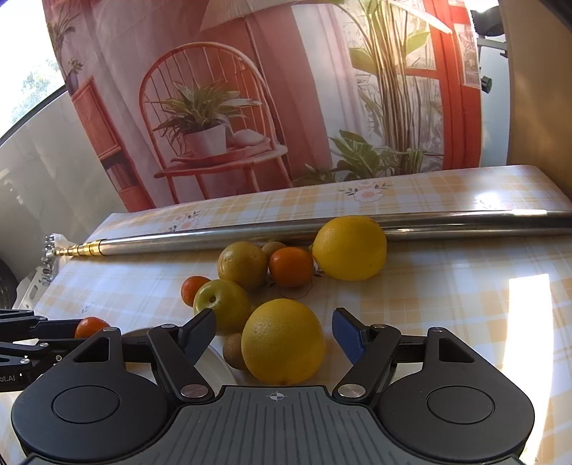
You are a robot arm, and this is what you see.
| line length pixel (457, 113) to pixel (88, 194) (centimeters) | 146 |
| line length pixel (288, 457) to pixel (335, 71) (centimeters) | 62 |
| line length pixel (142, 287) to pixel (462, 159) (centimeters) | 69 |
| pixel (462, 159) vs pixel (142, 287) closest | pixel (142, 287) |
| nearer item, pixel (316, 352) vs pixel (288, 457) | pixel (288, 457) |
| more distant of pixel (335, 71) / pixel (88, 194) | pixel (88, 194) |
